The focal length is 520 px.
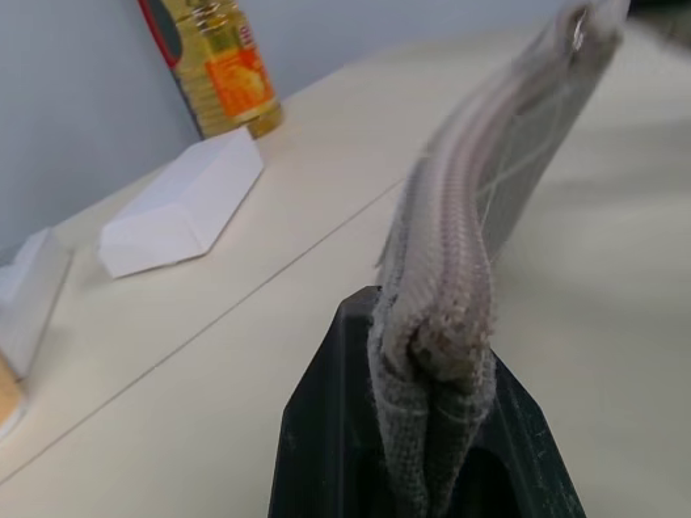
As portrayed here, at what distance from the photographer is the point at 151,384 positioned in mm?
249

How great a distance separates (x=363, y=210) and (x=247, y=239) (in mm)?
84

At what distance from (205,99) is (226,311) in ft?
1.153

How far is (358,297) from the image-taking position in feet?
0.268

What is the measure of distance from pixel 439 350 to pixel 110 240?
341mm

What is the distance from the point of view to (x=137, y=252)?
0.355 m

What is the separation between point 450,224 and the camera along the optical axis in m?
0.066

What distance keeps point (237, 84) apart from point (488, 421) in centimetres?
54.2

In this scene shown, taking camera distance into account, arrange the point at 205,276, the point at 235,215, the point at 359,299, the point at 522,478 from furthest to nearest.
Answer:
the point at 235,215 > the point at 205,276 > the point at 359,299 > the point at 522,478

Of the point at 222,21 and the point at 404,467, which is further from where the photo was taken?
the point at 222,21

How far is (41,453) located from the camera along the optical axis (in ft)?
0.767

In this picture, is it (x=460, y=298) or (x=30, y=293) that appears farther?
(x=30, y=293)

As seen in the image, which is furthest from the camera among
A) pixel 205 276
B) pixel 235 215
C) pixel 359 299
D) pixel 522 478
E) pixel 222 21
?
pixel 222 21

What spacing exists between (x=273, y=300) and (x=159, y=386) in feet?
0.233

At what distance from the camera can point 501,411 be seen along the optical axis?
65mm

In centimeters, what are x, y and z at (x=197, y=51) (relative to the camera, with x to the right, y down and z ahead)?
(-15.2, -21.4, 53.3)

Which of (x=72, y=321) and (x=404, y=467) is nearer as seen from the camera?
(x=404, y=467)

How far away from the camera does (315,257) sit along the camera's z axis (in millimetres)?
304

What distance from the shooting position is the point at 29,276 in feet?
1.140

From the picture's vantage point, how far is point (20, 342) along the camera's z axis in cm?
30.3

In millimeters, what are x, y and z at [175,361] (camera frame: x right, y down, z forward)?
(-86, 51, 260)

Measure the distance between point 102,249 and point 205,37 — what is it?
0.275 m

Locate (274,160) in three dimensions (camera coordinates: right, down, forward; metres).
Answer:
(-0.067, -0.094, 0.494)
